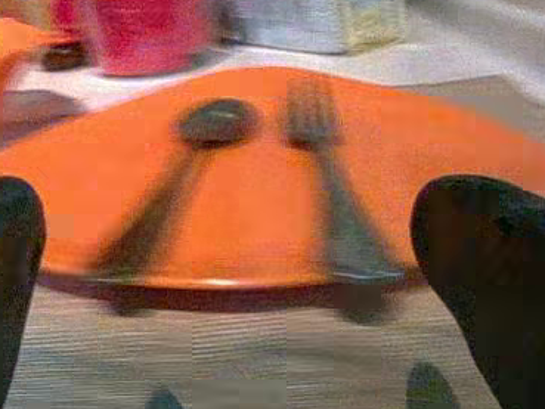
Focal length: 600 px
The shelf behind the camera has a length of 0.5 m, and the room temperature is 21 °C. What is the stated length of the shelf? 0.5 m
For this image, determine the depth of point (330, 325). 0.175 m, roughly.
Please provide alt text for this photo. Two utensils rest on an orange surface, seen between the dark fingers of a gripper.
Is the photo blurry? Yes, the photo is noticeably blurry.
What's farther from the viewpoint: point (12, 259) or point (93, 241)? I'd go with point (93, 241).
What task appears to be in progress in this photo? Possibly setting or clearing a table
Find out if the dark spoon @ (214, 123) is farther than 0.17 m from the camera yes
